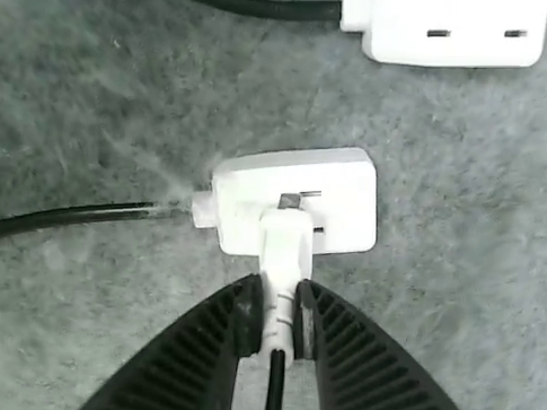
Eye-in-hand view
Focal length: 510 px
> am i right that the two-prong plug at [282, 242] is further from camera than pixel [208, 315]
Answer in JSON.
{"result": true}
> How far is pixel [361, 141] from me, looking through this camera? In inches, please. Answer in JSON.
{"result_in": 6.6}
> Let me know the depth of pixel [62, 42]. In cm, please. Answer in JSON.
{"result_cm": 15.3}
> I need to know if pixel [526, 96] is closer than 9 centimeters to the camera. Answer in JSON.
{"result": false}
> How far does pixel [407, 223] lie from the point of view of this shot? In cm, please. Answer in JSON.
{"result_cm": 17.9}
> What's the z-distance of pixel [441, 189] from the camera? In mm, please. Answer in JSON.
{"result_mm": 175}
